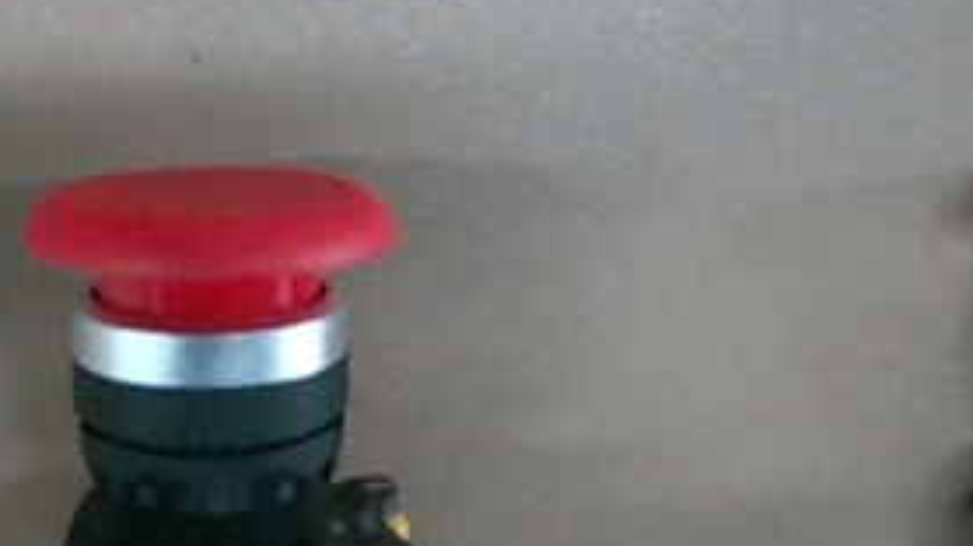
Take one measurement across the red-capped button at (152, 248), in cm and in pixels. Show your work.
True span ≈ 3.7 cm
Edge pixels: (26, 248), (386, 248)
Span in the image = 386 - 26 = 360 px
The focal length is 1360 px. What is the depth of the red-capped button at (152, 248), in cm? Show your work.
Depth = focal length × true span / span in the image = 1360 × 3.7 / 360 = 14.0 cm
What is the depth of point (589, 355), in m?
0.17
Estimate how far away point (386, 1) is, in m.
0.17
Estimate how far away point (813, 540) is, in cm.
17.8
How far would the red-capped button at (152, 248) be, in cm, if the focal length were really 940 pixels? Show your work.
Depth = focal length × true span / span in the image = 940 × 3.7 / 360 = 9.7 cm
